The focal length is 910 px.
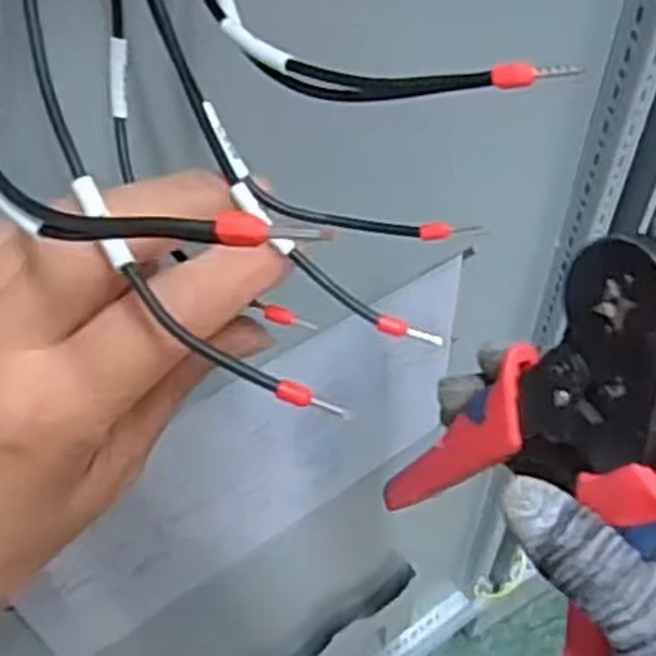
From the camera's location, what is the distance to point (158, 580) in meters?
0.584

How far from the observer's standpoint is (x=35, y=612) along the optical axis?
0.530 metres

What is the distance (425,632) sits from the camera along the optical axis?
1.107m

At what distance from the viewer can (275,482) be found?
1.942 ft

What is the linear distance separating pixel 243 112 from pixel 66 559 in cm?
26.3

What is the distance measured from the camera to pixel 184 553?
58.0 cm

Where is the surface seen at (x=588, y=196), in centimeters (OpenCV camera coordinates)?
(15.8, -8.0, 53.7)

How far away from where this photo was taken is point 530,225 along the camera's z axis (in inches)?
22.68

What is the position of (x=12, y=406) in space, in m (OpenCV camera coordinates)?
(-0.076, 0.019, 0.230)

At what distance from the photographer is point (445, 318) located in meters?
0.573

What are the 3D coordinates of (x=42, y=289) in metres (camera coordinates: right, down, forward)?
(-0.070, -0.010, 0.232)

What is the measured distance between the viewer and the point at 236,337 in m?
0.258

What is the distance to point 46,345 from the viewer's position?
0.766ft
